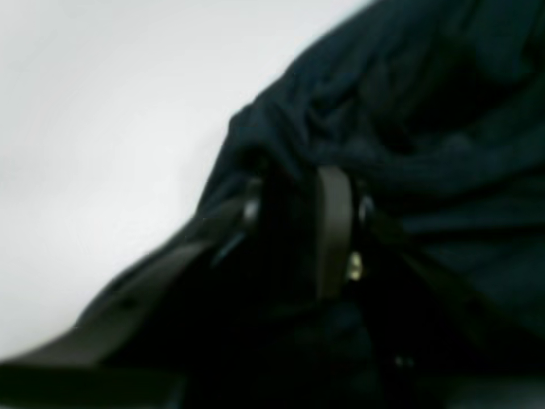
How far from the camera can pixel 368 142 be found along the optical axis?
0.389ft

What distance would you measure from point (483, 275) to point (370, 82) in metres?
0.090

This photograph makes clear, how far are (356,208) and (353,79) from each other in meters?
0.058

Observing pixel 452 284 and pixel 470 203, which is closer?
pixel 452 284

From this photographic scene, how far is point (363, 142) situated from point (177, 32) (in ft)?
0.278

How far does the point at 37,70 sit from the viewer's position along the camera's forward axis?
0.120 metres

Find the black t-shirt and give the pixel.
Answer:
(498,171)

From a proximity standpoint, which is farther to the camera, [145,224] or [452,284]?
[145,224]

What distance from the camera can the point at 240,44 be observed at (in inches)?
4.89

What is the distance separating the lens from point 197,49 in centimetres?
12.3

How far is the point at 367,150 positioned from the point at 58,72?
0.388 ft

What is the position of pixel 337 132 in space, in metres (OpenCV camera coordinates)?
(0.025, -0.028, 0.118)

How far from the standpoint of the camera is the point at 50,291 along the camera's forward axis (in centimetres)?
10.4

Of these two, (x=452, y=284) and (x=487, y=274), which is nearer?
(x=452, y=284)

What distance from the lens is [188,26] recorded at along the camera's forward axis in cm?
12.5

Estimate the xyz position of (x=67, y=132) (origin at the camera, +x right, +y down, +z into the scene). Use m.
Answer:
(-0.071, -0.025, 0.115)

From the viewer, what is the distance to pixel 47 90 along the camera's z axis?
0.388ft

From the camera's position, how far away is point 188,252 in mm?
78
